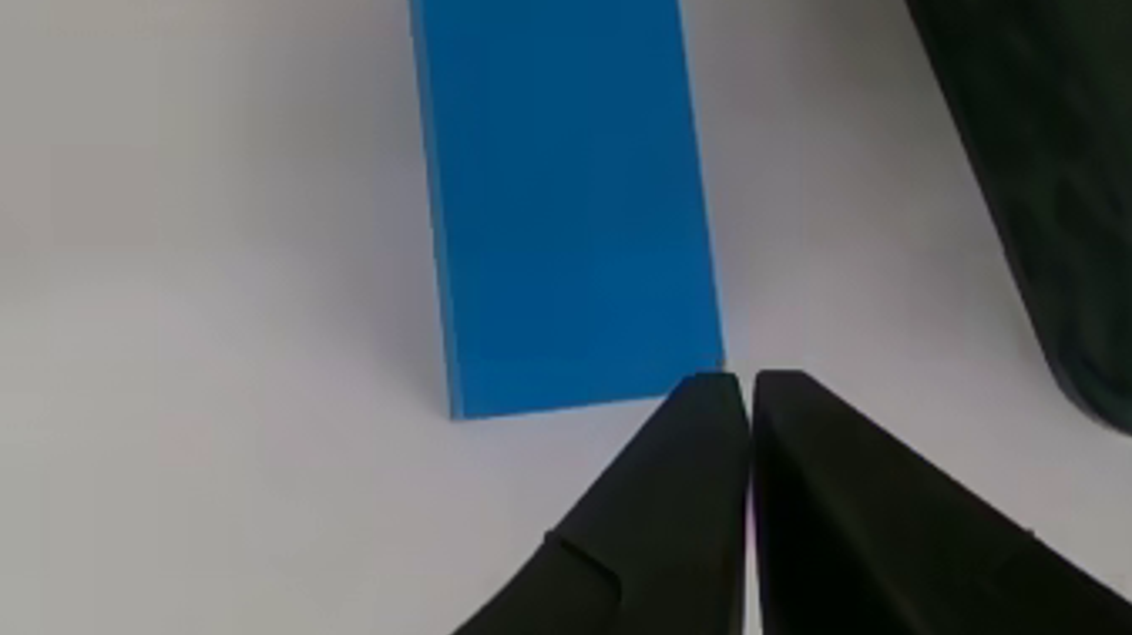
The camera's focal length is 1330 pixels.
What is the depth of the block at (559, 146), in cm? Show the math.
Actual span: about 4.2 cm
Opposite edges: (427, 161), (694, 131)
Apparent span = sqrt((694 - 427)^2 + (161 - 131)^2) = 269 px
Depth = focal length * actual span / apparent span = 1330 * 4.2 / 269 = 20.8 cm
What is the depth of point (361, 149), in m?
0.239
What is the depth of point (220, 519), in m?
0.226
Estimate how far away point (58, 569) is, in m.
0.221
